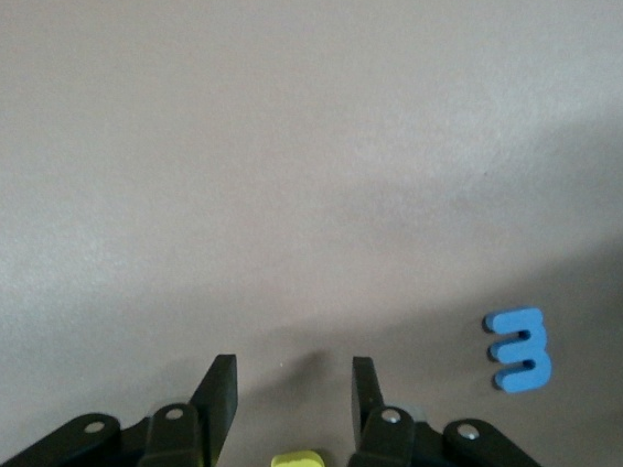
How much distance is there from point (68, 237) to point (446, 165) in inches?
6.91

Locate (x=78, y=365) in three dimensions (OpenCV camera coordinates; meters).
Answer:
(-0.104, 0.059, 0.193)

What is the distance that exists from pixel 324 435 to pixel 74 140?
0.176 meters

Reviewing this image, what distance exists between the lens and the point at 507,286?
20.1 centimetres

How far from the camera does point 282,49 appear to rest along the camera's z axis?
19.7cm

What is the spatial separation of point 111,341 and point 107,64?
0.126m

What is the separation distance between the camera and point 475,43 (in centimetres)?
20.0

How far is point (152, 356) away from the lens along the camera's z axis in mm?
194

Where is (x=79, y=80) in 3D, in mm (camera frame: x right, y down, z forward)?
(-105, -69, 193)

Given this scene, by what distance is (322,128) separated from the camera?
197 mm

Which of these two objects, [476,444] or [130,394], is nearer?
[476,444]

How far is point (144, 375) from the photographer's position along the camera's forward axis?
194mm

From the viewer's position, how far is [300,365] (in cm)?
19.7

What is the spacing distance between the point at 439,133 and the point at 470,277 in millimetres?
69

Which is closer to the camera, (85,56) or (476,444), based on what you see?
(476,444)

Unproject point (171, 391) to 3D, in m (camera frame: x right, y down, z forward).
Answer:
(-0.063, 0.072, 0.194)

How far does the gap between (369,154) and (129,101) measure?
0.112 metres

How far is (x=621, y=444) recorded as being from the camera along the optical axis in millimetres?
202

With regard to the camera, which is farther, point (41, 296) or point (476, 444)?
point (41, 296)

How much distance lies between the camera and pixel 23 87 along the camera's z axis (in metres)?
0.192

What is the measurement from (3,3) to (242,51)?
108 millimetres
